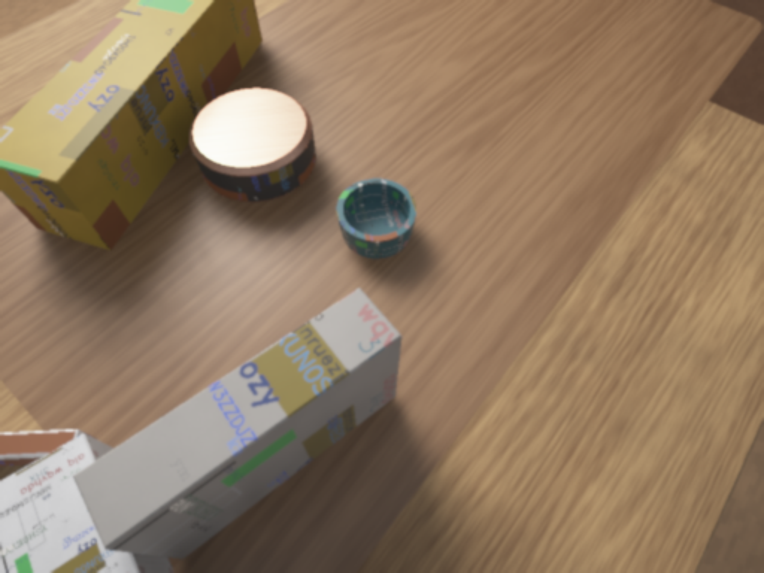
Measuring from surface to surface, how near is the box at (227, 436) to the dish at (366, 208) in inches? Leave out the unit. 3
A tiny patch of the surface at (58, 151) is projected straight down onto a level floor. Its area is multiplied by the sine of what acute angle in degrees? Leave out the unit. 90
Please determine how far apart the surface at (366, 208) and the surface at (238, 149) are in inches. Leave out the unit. 4
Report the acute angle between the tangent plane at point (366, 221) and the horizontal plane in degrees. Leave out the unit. 0
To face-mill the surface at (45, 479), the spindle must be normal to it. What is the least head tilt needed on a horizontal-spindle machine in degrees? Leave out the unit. 90
